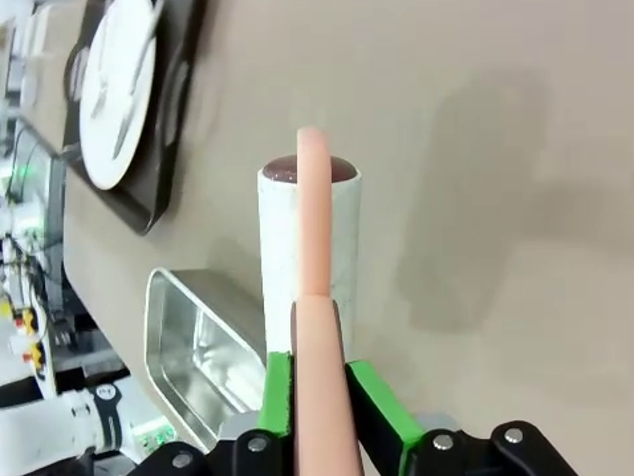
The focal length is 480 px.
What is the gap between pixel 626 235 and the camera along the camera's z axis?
0.191m

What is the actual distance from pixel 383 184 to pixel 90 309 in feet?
2.058

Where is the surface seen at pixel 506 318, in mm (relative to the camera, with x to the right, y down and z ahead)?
(101, 43, 239)

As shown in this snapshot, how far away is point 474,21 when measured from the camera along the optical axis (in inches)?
9.49

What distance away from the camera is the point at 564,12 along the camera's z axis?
0.204 meters

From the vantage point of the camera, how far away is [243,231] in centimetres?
39.9

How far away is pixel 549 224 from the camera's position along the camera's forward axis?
0.220m

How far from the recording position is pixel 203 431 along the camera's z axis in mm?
385

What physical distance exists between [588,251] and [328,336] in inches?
5.64

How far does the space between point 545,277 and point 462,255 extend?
0.050 meters

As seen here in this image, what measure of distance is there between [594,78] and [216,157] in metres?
0.319

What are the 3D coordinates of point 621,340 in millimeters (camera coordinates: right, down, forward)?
(146, 47, 194)

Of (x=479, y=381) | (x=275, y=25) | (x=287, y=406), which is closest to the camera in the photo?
(x=287, y=406)

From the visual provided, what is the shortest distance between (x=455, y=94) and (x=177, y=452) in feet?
0.754

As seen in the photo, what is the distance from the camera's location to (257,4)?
0.374 meters

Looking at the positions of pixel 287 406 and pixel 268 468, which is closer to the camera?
pixel 268 468

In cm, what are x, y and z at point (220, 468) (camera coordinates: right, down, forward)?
(-2.3, 5.3, 10.0)

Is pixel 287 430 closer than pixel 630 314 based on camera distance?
Yes

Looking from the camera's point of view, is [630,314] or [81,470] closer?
[630,314]

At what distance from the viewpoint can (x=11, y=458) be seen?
1.947 feet

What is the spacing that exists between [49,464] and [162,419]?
0.759 ft

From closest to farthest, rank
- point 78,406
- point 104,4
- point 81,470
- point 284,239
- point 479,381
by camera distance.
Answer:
point 284,239 → point 479,381 → point 104,4 → point 78,406 → point 81,470

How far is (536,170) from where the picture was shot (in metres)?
0.223
